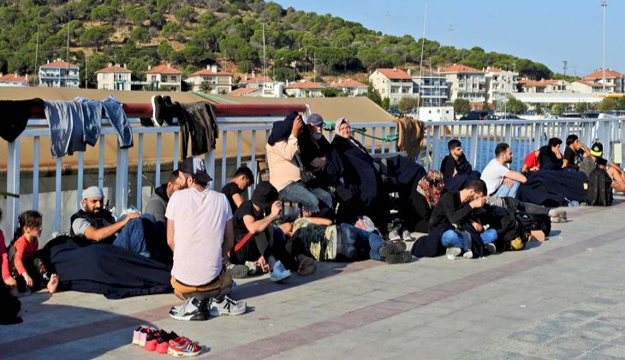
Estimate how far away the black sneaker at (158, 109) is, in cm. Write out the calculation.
Opposite edges: (155, 95), (159, 127)
Real span parallel to the image plane ≈ 32.2 cm
Span in the image = √((159 - 155)² + (127 - 95)²) = 32 px
Focal length ≈ 930 px
Depth = focal length × real span / span in the image = 930 × 32.2 / 32 = 935.8 cm
